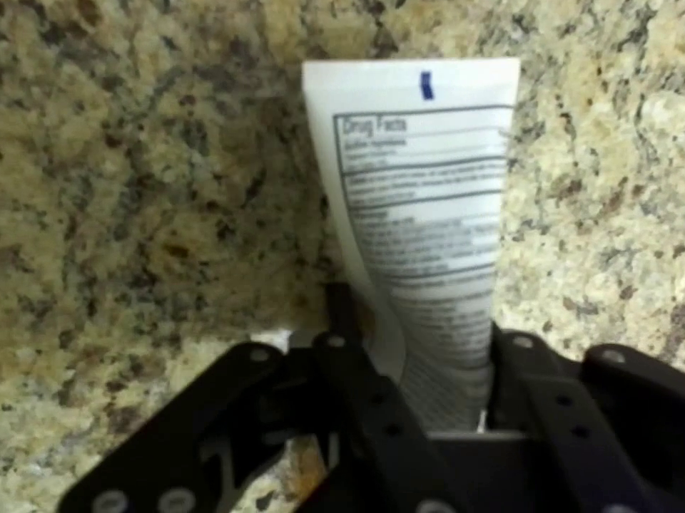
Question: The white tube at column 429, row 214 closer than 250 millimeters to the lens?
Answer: yes

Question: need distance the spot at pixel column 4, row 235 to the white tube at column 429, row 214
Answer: 113 millimeters

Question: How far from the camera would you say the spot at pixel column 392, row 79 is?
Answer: 120 millimeters

